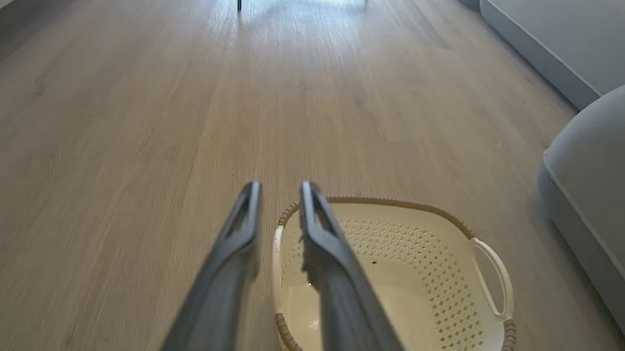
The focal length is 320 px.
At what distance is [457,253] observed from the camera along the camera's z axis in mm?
500

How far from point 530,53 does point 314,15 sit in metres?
0.863

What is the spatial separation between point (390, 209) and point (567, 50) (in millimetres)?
1024

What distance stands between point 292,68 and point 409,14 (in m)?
0.802

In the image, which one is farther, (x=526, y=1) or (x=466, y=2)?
(x=466, y=2)

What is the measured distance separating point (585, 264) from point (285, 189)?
1.933 ft

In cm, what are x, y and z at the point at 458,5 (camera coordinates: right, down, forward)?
(77.5, -90.8, 165.3)

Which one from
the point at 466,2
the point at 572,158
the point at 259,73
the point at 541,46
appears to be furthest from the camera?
the point at 466,2

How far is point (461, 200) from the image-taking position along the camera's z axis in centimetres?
74.7

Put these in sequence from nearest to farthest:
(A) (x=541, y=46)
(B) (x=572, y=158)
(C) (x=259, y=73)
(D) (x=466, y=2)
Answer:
(B) (x=572, y=158), (C) (x=259, y=73), (A) (x=541, y=46), (D) (x=466, y=2)

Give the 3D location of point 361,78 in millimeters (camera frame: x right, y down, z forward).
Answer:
(159, -321, 1030)

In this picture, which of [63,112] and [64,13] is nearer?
[63,112]

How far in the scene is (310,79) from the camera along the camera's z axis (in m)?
0.981

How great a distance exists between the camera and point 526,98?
1110mm

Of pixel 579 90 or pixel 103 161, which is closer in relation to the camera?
pixel 103 161

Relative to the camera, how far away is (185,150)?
2.346 ft

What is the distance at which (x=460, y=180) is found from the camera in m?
0.786

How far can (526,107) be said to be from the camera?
3.508 ft

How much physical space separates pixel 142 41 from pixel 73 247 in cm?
74.6

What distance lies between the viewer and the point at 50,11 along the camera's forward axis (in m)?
1.024

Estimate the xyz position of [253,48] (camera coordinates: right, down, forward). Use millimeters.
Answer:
(-207, -443, 1052)

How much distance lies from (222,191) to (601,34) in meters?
1.196

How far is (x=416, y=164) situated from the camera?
2.631 ft
